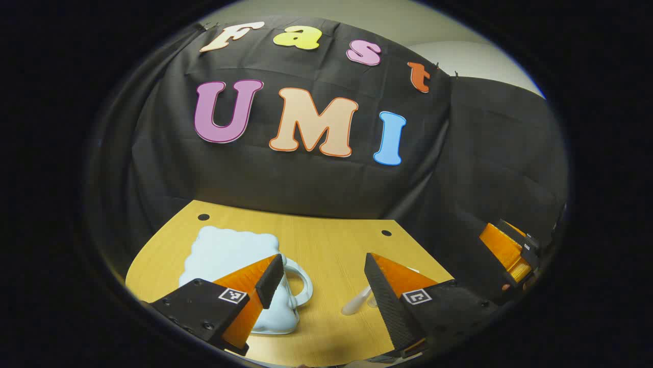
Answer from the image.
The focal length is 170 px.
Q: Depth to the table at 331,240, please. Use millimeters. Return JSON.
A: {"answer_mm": 613}
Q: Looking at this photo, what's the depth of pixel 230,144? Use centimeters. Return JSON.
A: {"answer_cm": 54.8}
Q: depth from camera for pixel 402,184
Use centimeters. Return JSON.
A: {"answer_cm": 79.2}
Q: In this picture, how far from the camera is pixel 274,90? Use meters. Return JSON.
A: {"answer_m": 0.499}
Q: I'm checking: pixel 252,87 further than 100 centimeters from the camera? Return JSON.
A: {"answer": false}
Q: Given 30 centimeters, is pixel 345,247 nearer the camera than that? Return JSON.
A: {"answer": false}
